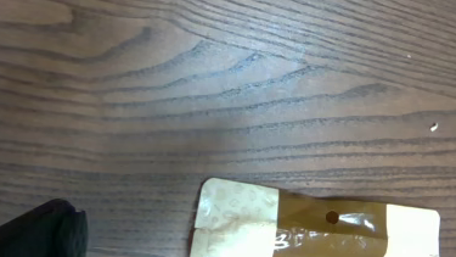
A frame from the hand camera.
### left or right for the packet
right

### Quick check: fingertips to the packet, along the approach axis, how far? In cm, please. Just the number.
8.4

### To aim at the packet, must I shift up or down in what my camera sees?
down

